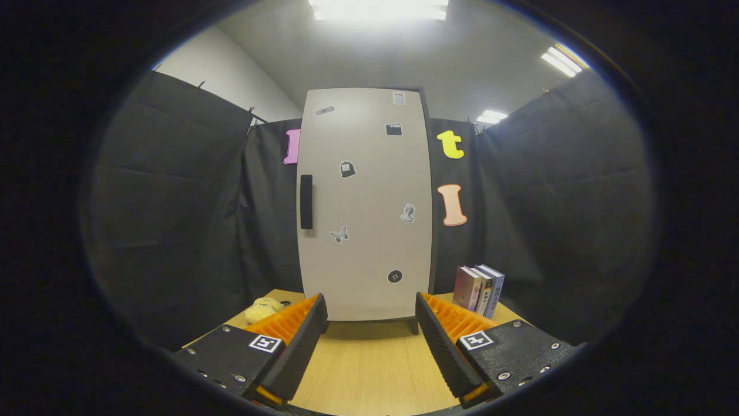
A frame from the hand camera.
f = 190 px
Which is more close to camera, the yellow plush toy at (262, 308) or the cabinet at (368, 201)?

The cabinet is nearer.

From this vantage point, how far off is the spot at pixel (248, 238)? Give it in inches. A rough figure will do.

Depth: 39 in.

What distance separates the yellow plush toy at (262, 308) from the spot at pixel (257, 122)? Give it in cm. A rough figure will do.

They're about 169 cm apart.

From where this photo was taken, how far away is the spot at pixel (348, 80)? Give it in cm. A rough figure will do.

Roughly 198 cm.

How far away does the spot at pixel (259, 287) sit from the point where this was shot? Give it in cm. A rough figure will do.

Approximately 94 cm.

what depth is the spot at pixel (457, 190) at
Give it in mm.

The spot at pixel (457, 190) sits about 1225 mm away.

